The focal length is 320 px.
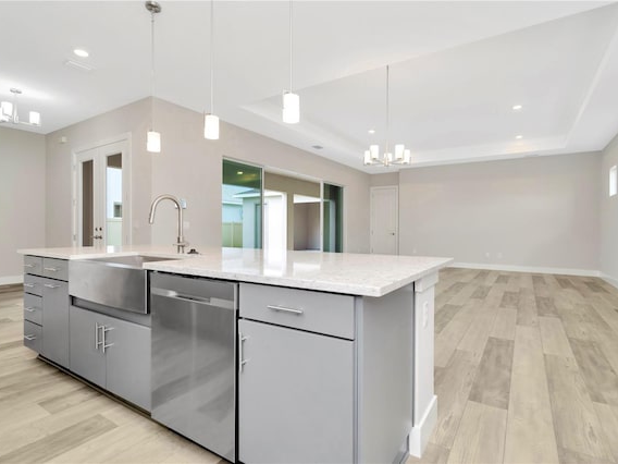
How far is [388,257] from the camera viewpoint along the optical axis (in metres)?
1.92

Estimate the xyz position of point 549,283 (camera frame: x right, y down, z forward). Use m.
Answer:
(4.63, 0.99, 6.11)

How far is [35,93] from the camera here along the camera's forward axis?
169 inches

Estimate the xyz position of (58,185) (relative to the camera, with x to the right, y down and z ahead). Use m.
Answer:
(-4.53, -0.84, 5.92)

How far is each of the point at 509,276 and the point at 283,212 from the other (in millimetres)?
5330

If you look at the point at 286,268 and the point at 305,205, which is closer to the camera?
the point at 286,268

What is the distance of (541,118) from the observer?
5.64 metres

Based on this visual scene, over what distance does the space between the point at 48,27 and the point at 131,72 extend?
84 cm

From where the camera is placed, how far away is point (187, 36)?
9.65 ft

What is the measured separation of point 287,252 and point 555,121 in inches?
245

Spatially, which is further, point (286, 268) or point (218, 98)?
point (218, 98)

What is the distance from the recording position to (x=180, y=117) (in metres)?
4.54

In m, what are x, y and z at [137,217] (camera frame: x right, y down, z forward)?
(-2.32, -0.20, 4.41)

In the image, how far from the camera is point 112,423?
178 centimetres

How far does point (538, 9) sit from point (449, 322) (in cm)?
295

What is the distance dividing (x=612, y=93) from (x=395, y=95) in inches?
102

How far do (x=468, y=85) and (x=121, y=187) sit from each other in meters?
5.04

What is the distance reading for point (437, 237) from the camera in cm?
889

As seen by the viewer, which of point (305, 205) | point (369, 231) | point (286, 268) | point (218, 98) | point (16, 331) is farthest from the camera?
point (369, 231)

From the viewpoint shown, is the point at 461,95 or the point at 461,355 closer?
the point at 461,355

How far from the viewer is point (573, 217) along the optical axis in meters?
7.24

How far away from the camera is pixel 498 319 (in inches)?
145

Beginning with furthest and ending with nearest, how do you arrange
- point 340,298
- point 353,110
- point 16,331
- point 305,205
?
point 305,205 → point 353,110 → point 16,331 → point 340,298
